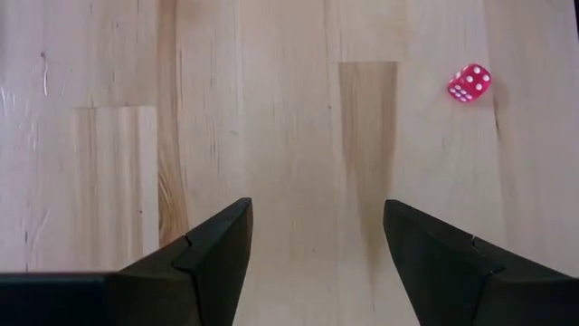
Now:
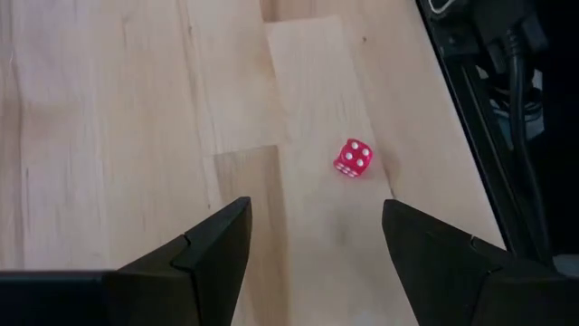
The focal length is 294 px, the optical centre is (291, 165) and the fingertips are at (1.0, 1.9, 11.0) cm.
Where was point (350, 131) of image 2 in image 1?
[469, 57]
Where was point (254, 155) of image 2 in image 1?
[375, 70]
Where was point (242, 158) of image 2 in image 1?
[364, 71]
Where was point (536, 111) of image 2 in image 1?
out of view
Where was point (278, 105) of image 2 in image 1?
[402, 23]
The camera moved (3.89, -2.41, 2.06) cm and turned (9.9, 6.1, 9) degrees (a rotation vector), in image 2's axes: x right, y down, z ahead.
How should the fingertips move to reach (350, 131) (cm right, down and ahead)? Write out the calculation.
Match in image 1: (469, 57)
Lens distortion: small
With the camera's turn undone = (469, 57) rotated by (-9.9, -6.1, -9) degrees = (408, 94)
Disparity in x = 408 - 350 = 58 px
Pixels from centre = 408 - 291 = 117 px
Depth = (focal length * move right - pixels from centre * move ahead) / disparity = (294 * 3.89 - 117 * 2.06) / 58 = (1143.66 - 241.02) / 58 = 902.64 / 58 = 15.6 cm
Right of the camera = (x - centre x) * depth / focal length = (350 - 291) * 15.6 / 294 = 3.1 cm
Down from the camera = (y - centre y) * depth / focal length = (131 - 165) * 15.6 / 294 = -1.8 cm
From the fingertips = (right, down, depth) - fingertips = (3.1, -1.8, 15.6) - (1.0, 1.9, 11.0) = (2.1, -3.7, 4.6) cm
Between the fingers? no
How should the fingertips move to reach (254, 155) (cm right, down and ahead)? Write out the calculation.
Match in image 1: (375, 70)
Lens distortion: small
With the camera's turn undone = (375, 70) rotated by (-9.9, -6.1, -9) degrees = (328, 116)
Disparity in x = 328 - 254 = 74 px
Pixels from centre = 328 - 291 = 37 px
Depth = (focal length * move right - pixels from centre * move ahead) / disparity = (294 * 3.89 - 37 * 2.06) / 74 = (1143.66 - 76.22) / 74 = 1067.44 / 74 = 14.4 cm
Right of the camera = (x - centre x) * depth / focal length = (254 - 291) * 14.4 / 294 = -1.8 cm
Down from the camera = (y - centre y) * depth / focal length = (155 - 165) * 14.4 / 294 = -0.5 cm
From the fingertips = (right, down, depth) - fingertips = (-1.8, -0.5, 14.4) - (1.0, 1.9, 11.0) = (-2.8, -2.4, 3.4) cm
Between the fingers? no
